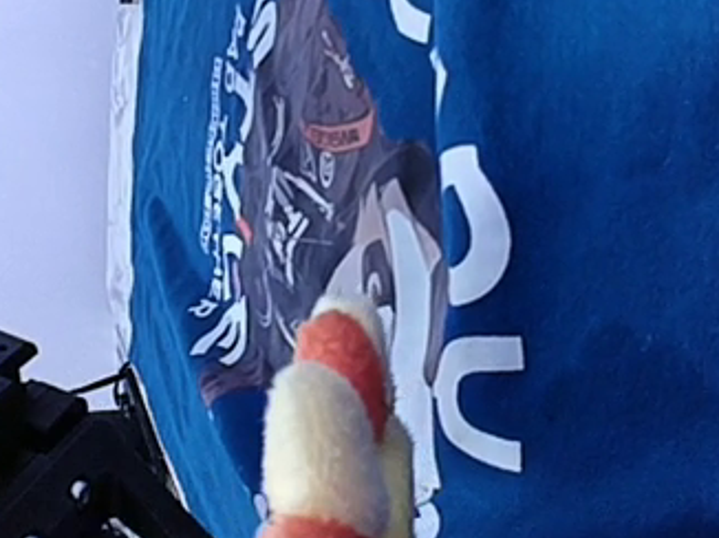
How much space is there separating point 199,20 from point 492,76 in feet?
0.95

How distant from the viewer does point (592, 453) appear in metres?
0.12

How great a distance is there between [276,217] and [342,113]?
0.201 feet

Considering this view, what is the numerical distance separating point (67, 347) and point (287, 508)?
0.88m

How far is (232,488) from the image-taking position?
317 mm

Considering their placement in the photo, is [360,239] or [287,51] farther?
[287,51]

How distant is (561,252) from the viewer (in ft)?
0.40

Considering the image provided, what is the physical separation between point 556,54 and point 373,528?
0.09 m

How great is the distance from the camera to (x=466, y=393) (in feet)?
0.47

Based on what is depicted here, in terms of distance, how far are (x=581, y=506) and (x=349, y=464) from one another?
0.07m

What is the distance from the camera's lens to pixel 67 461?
170 millimetres

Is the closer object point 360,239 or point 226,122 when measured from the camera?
point 360,239

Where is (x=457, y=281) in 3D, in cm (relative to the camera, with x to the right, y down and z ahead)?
(1.8, 0.2, 14.0)

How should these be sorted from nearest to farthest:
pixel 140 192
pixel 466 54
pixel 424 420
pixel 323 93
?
pixel 466 54 < pixel 424 420 < pixel 323 93 < pixel 140 192

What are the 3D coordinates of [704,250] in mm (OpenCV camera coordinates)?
(47, -2, 96)

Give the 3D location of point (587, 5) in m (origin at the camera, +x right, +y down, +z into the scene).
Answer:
(0.037, -0.042, 0.113)

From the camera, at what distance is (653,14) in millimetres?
100

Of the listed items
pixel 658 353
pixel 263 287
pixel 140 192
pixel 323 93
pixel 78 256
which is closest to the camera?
pixel 658 353

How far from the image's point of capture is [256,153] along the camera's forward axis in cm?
28.3

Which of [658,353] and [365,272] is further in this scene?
[365,272]

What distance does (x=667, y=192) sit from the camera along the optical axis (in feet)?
0.33

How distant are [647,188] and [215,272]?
10.73 inches

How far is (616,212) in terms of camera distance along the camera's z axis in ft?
0.36
